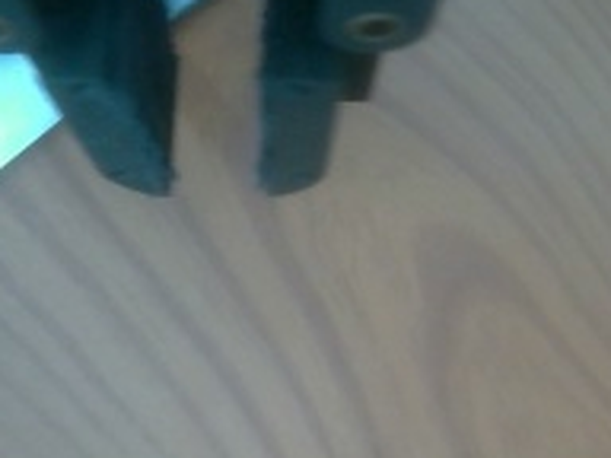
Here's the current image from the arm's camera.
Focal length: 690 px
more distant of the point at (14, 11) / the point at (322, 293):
the point at (322, 293)
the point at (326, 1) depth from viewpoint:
65 millimetres
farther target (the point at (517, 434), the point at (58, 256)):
the point at (517, 434)
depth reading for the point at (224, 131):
132 millimetres
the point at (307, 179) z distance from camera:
101 millimetres
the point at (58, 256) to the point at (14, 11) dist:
75 millimetres
